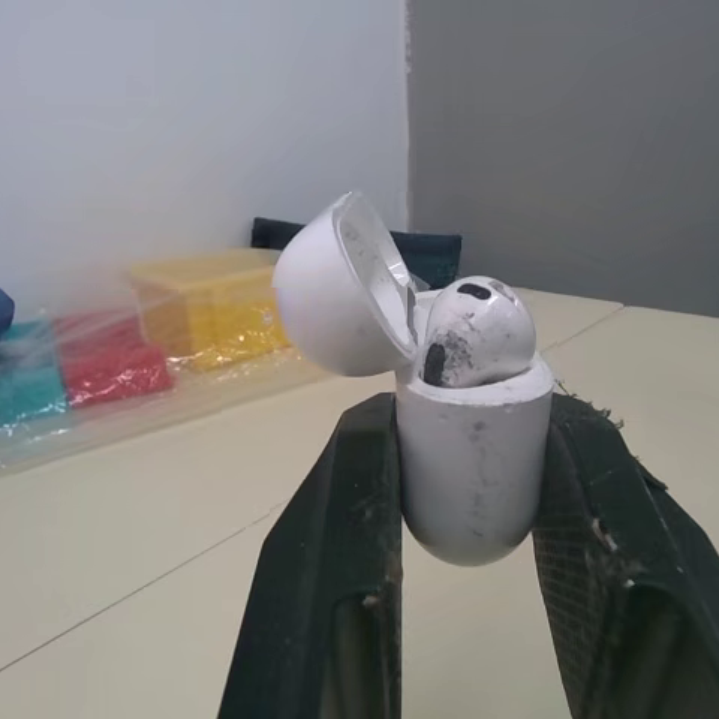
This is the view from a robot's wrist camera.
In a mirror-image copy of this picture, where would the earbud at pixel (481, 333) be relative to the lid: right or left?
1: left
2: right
1
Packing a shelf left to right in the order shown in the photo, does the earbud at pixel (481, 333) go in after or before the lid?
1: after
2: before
1
